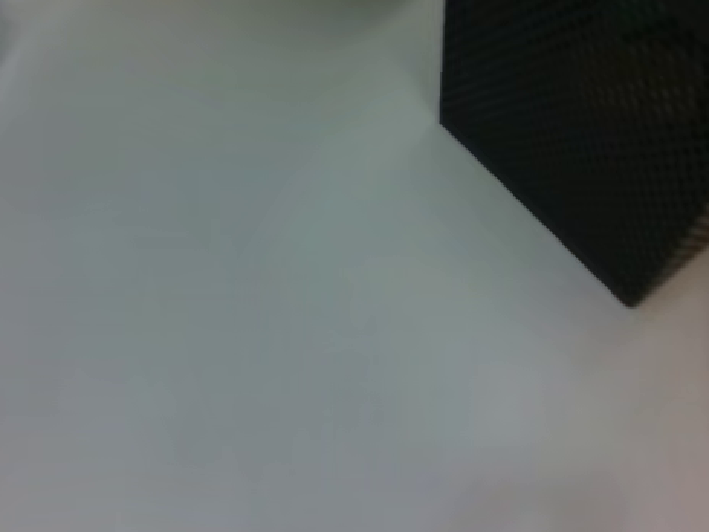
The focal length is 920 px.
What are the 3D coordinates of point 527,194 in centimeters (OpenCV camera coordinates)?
(4.4, -1.8, 23.7)

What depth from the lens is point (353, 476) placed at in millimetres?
221

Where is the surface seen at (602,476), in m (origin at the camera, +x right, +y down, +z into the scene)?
(0.057, 0.049, 0.218)

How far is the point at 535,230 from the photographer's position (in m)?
0.240

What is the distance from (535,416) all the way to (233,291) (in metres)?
0.082

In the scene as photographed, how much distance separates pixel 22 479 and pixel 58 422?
0.61 inches

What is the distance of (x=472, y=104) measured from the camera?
0.227 m

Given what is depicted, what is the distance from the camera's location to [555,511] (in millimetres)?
216

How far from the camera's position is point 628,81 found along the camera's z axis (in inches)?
6.62

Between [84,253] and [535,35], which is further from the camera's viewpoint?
[84,253]

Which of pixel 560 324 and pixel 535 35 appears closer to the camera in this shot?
pixel 535 35

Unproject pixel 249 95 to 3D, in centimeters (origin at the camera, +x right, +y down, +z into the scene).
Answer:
(-2.9, -4.8, 25.8)

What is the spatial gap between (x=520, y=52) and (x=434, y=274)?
2.59 inches

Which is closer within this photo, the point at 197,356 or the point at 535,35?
the point at 535,35

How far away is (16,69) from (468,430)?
16.2 cm

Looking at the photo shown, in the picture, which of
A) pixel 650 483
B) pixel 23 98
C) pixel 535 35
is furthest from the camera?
pixel 23 98

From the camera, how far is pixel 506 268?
0.237 metres

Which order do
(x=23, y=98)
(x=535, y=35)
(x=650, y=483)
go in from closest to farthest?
(x=535, y=35) < (x=650, y=483) < (x=23, y=98)

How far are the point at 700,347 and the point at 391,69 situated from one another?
10.8 centimetres

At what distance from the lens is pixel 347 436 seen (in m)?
0.225

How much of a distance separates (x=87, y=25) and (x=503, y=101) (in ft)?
0.423

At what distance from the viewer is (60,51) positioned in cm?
26.5

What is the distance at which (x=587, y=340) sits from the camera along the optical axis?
0.229m
